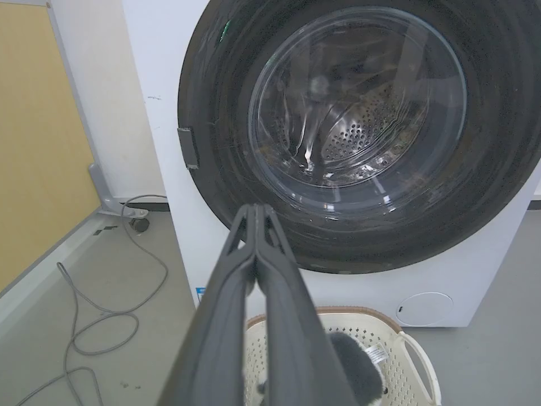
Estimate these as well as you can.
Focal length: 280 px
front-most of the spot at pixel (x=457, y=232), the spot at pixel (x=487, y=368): spot at pixel (x=457, y=232)
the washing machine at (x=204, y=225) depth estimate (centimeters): 50.6
